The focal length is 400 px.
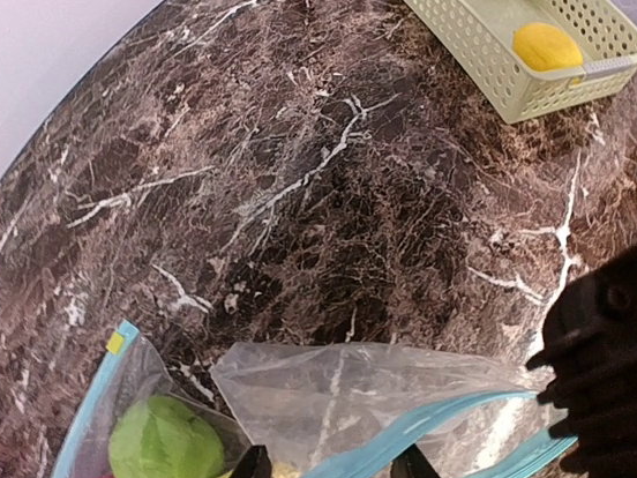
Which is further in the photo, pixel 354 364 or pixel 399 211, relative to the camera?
pixel 399 211

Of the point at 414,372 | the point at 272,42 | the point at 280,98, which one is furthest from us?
the point at 272,42

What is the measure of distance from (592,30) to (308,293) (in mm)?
456

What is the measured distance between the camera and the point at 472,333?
11.12 inches

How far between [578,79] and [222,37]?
1.309 feet

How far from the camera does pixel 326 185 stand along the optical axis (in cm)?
34.2

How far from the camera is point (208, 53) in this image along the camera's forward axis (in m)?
0.426

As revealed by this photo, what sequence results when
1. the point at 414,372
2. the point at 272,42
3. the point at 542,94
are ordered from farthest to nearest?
the point at 272,42 > the point at 542,94 > the point at 414,372

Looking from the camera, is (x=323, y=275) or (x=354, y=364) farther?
(x=323, y=275)

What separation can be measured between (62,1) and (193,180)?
13.20 inches

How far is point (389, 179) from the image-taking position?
33.8 cm

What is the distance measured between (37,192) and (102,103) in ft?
0.434

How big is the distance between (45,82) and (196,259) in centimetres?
36.4

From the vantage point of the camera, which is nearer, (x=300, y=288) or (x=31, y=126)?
(x=300, y=288)

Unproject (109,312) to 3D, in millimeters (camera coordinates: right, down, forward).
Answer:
(-187, 64, 315)

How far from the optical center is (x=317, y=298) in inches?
11.98

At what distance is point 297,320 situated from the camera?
0.299 meters

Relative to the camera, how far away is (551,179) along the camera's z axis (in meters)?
0.325

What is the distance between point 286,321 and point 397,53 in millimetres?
305

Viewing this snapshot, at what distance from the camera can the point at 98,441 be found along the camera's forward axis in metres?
0.221

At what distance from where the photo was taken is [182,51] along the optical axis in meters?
0.434

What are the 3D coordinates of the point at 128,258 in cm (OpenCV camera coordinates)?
(-17.3, 1.6, 33.3)

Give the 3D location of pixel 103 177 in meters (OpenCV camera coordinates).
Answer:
(-0.226, -0.066, 0.372)
